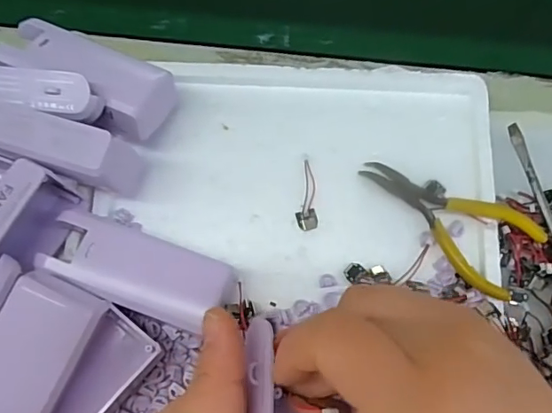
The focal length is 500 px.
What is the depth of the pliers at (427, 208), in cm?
31.7
